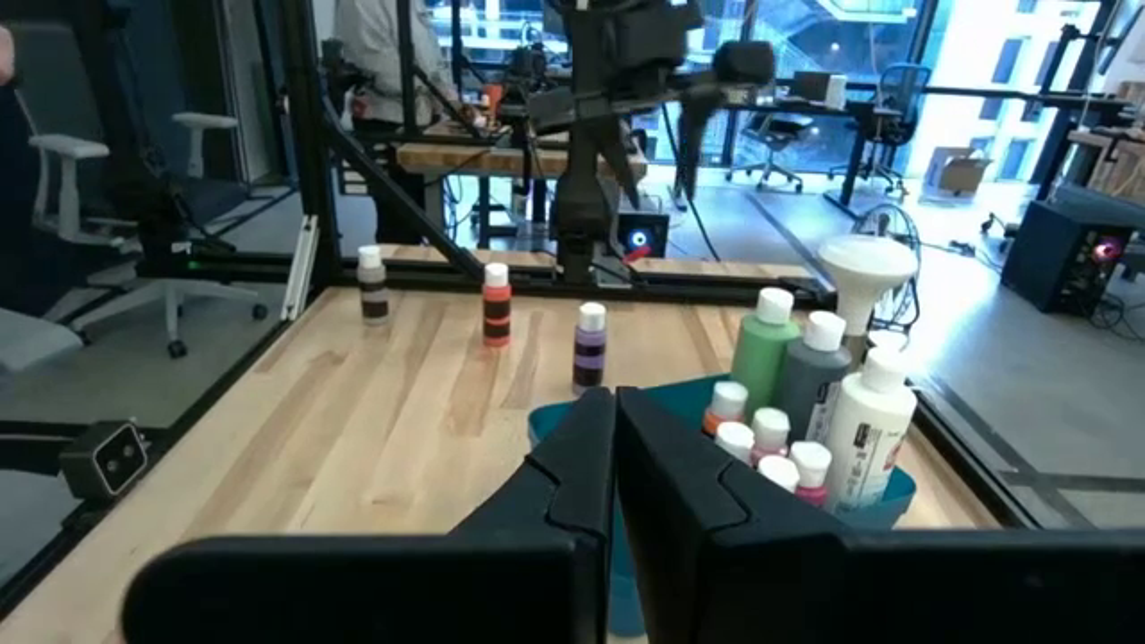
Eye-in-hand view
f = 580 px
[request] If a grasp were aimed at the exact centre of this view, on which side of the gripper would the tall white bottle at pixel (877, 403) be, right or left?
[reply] right
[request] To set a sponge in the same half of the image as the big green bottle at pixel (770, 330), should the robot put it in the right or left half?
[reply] right
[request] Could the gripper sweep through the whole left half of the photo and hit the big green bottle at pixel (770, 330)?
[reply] no
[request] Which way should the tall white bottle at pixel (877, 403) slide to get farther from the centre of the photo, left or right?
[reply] right
